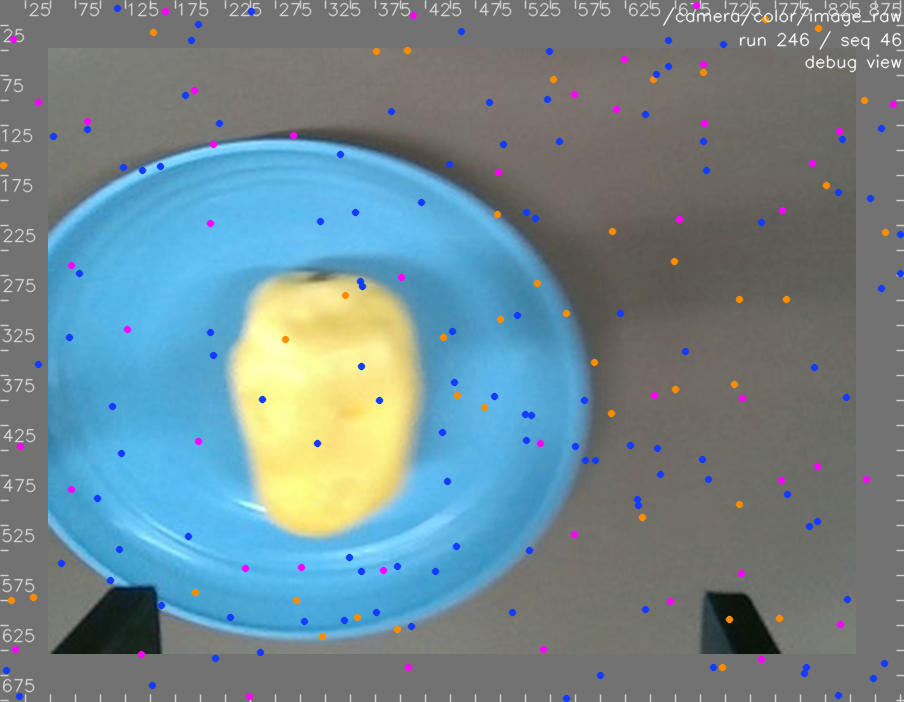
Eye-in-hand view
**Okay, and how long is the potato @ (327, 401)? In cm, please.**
8.7 centimeters

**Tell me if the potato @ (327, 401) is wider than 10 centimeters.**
nope

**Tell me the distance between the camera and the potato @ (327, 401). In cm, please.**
28.3 centimeters

